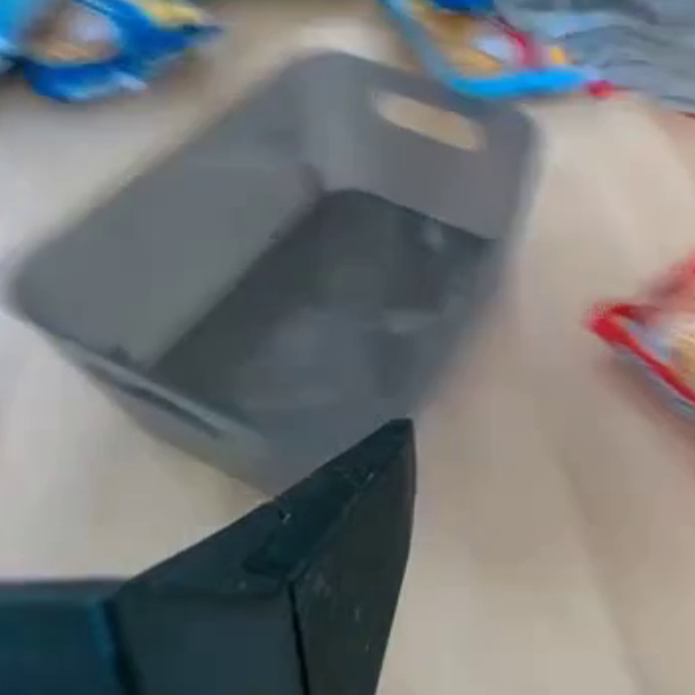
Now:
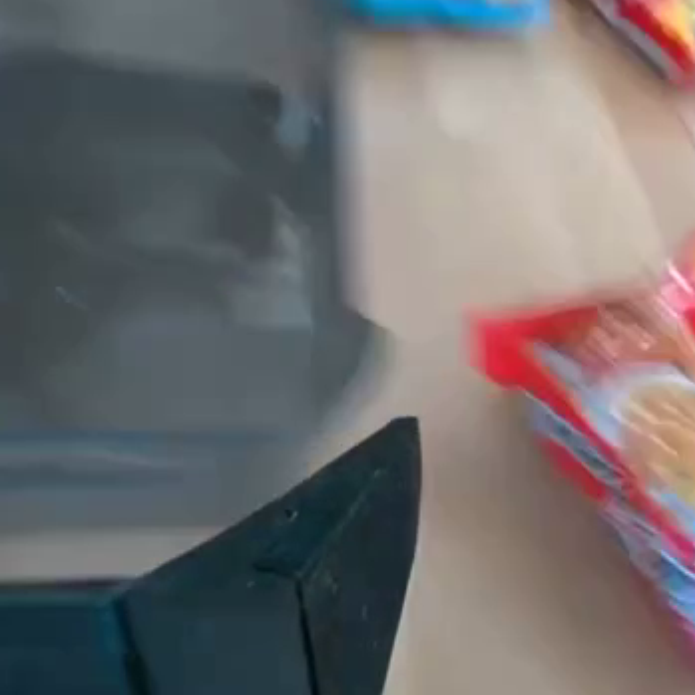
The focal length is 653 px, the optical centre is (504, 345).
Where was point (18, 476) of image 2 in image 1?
[332, 387]
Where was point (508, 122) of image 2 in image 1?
[589, 153]
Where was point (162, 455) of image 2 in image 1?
[403, 372]
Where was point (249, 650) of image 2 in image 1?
on the gripper
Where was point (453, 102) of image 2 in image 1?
[548, 147]
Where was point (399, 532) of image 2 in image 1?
on the gripper
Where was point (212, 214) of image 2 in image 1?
[407, 241]
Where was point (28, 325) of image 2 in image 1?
[321, 313]
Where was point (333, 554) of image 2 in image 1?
on the gripper
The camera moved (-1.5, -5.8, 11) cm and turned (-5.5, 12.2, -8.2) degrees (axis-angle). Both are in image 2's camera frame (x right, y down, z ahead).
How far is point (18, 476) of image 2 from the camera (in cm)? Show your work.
In image 1: (332, 387)
Lens distortion: small
With the camera's turn undone = (332, 387) rotated by (5.5, -12.2, 8.2) degrees = (172, 287)
Shift in y = 287 - 476 = -189 px
Pixels from centre = 287 - 345 = -58 px
Depth = (focal length * move down - pixels from centre * move ahead) / shift = (653 * (-5.8) - (-58) * 11) / (-189) = (-3787.4 - (-638)) / (-189) = -3149.4 / (-189) = 16.7 cm
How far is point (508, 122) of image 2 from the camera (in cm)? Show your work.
In image 1: (589, 153)
Lens distortion: small
With the camera's turn undone = (589, 153) rotated by (5.5, -12.2, 8.2) degrees = (482, 90)
Shift in y = 90 - 122 = -32 px
Pixels from centre = 90 - 345 = -255 px
Depth = (focal length * move down - pixels from centre * move ahead) / shift = (653 * (-5.8) - (-255) * 11) / (-32) = (-3787.4 - (-2805)) / (-32) = -982.4 / (-32) = 30.7 cm
